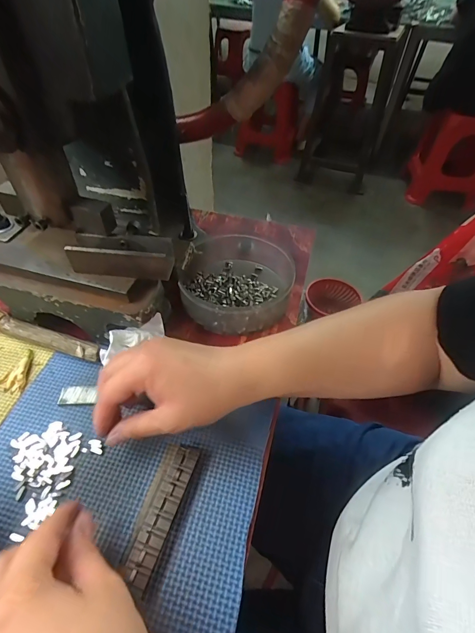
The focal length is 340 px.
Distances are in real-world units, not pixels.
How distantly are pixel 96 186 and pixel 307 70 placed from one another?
2.37 m

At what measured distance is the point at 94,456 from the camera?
283mm

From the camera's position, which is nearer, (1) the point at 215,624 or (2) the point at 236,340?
(1) the point at 215,624

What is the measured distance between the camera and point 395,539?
0.833ft

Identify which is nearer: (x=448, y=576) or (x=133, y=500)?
(x=448, y=576)

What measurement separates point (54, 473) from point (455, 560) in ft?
0.90

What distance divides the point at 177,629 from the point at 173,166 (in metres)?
0.46

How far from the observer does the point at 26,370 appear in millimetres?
334

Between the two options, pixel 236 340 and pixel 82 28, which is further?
pixel 236 340

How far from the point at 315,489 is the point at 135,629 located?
0.836 feet

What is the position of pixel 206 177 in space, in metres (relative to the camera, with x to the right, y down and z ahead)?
(-0.086, -0.389, 0.938)

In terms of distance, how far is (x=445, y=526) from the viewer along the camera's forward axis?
171 mm

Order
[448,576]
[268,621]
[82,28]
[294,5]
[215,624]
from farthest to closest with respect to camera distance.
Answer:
[268,621] > [294,5] > [215,624] > [82,28] > [448,576]

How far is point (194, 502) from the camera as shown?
0.861 feet

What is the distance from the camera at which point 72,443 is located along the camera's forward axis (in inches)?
11.35

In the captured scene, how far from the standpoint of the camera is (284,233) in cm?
52.3

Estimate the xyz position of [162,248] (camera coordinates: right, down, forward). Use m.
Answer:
(-0.068, -0.063, 0.309)

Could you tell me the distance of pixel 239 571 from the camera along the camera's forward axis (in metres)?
0.23

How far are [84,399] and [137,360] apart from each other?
0.353 feet

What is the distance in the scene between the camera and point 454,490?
17.4 centimetres

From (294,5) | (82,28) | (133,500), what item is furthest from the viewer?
(294,5)

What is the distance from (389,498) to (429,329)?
0.15 metres

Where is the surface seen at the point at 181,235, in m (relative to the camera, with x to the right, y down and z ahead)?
(-0.079, -0.116, 0.479)
